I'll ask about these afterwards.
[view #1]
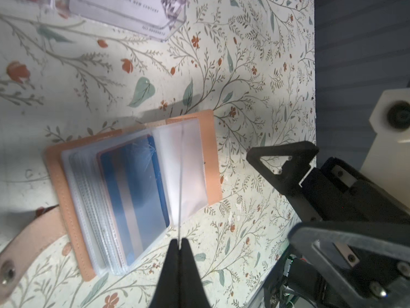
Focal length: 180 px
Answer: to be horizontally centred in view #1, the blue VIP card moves right.
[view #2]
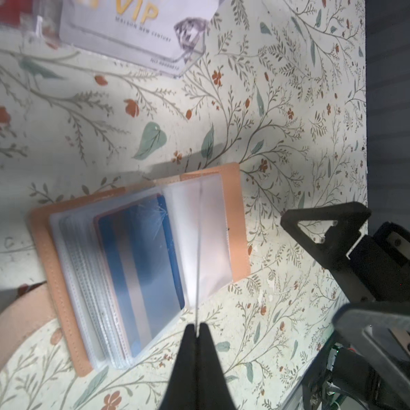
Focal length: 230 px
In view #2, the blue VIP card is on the left.
